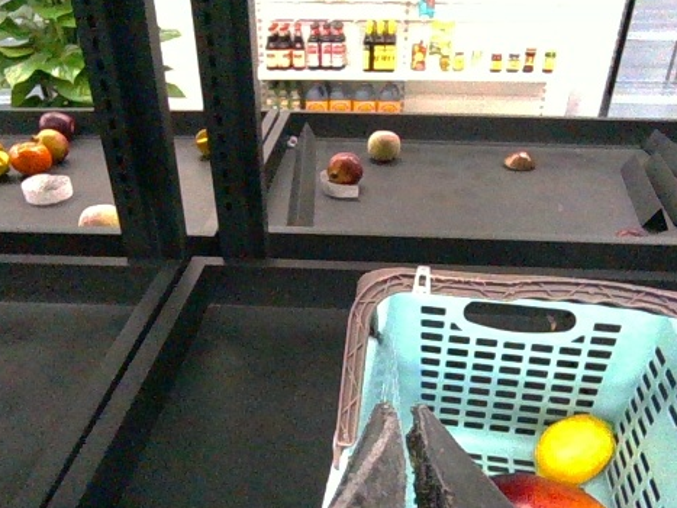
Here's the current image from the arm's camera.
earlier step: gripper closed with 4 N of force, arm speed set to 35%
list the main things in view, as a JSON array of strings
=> ["gripper fingers", "light teal basket", "yellow fruit", "red fruit", "black bins", "black posts", "bottles", "jars", "white shelves", "green leaves"]
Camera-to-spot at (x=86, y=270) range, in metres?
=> 0.867 m from the camera.
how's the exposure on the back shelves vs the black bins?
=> Back shelves overexposed, bins dark
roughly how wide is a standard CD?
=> About 12 cm
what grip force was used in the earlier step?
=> The gripper closed with 4 N of force.
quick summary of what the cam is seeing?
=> A gripper is over a light teal basket holding a yellow and a red fruit, with black display bins and shelves of bottles and jars behind.
